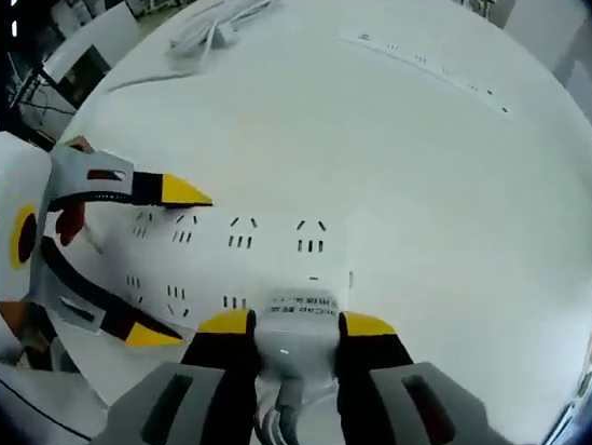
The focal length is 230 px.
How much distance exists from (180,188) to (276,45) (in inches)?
9.21

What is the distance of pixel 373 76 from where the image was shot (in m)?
0.210

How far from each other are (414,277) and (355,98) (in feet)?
0.580

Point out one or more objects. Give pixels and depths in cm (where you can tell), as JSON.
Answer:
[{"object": "coiled white cable", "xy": [222, 27]}, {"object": "charger", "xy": [296, 329], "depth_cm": 8.8}]

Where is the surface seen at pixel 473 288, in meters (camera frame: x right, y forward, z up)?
(0.155, 0.148, -0.059)

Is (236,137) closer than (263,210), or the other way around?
(263,210)

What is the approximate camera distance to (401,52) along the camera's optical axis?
222 mm

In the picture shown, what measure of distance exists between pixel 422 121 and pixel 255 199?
18.3cm

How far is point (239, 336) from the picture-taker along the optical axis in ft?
0.266

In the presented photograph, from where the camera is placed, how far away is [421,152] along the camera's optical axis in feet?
0.597

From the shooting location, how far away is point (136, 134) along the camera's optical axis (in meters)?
0.216

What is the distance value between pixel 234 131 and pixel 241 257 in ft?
0.404

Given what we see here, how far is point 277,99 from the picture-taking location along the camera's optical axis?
8.16 inches

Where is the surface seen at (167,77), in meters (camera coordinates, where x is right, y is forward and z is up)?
(-0.186, 0.240, 0.207)

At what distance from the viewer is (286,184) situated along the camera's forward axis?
18.3 centimetres

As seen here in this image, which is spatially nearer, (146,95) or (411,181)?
(411,181)

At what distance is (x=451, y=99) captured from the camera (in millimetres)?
197

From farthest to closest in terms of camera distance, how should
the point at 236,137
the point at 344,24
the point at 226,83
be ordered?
the point at 344,24
the point at 226,83
the point at 236,137
